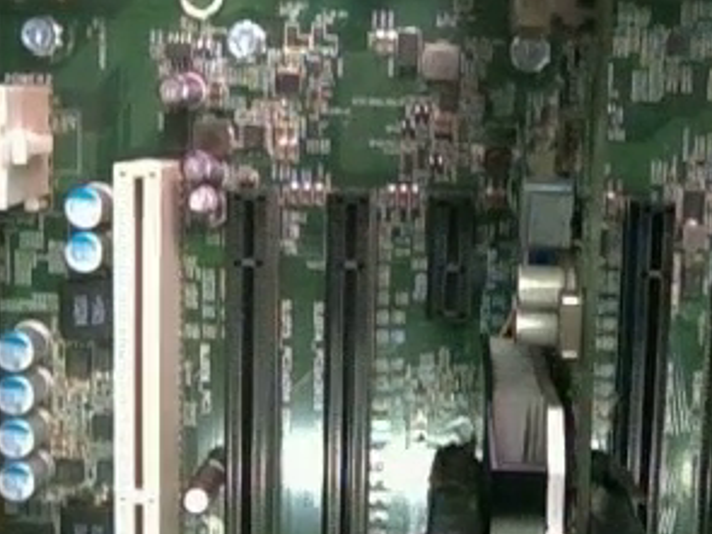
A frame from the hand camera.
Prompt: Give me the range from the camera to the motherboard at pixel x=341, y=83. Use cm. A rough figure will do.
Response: 20 cm.

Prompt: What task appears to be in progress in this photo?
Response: The task appears to involve inspecting or working on a computer motherboard, possibly installing or removing an expansion card.

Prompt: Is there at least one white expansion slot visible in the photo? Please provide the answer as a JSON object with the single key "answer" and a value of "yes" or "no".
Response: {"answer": "yes"}

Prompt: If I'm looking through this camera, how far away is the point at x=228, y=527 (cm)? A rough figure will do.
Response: 21 cm.

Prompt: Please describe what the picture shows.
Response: The picture shows a close view of a green circuit board with one white and several dark expansion slots, blue-and-silver capacitors on the left, and a card standing upright on the right.

